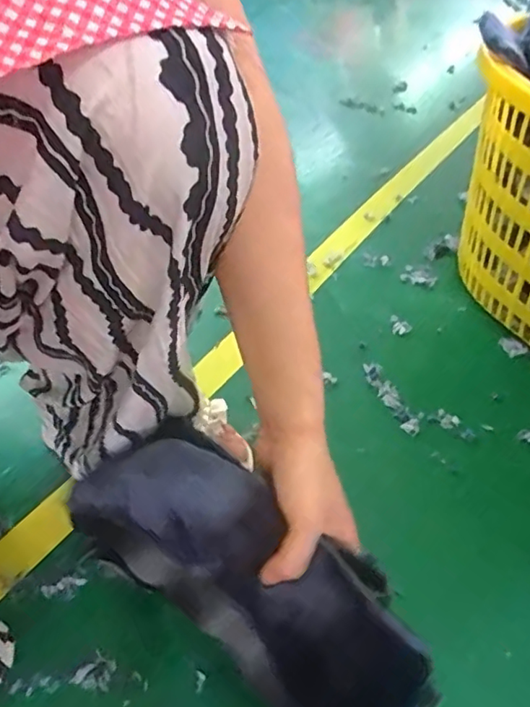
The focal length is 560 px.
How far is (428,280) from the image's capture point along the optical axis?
84.6cm

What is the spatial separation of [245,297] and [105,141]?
0.162m

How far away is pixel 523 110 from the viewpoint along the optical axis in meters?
0.609

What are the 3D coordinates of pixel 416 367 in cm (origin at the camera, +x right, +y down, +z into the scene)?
(19.9, 2.0, 73.0)

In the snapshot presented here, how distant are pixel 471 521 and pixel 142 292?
0.435 meters

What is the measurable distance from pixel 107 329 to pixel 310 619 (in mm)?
218

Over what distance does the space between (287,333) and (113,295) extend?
0.394 ft

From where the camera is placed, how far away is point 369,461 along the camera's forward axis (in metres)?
0.619

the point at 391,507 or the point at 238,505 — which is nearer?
the point at 238,505

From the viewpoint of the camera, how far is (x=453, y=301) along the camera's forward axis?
2.697 feet

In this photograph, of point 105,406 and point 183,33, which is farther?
point 105,406

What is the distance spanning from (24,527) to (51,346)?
26.1cm

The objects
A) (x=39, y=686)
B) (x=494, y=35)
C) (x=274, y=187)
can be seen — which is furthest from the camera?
(x=494, y=35)

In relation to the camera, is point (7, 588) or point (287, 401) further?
point (7, 588)

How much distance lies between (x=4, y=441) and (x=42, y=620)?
23.2 cm

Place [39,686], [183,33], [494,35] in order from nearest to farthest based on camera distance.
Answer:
[183,33]
[39,686]
[494,35]

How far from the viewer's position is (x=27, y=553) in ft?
1.653

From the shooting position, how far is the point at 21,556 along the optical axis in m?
0.503

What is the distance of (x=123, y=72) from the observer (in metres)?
0.220

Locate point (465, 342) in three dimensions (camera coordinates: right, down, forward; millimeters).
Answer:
(277, -12, 770)

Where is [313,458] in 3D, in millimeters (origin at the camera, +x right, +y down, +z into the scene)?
(31, 68, 349)

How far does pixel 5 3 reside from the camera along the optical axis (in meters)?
0.211

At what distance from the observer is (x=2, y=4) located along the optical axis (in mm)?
210
